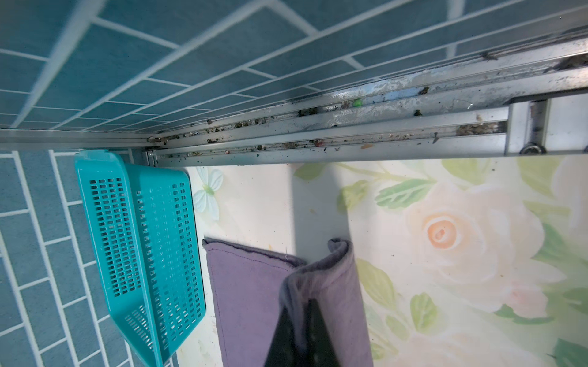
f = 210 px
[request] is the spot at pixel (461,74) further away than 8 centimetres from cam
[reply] Yes.
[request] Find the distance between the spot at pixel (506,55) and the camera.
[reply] 17.0 centimetres.
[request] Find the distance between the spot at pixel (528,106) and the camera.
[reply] Somewhere near 14.9 centimetres.
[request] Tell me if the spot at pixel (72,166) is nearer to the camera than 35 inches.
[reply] Yes.
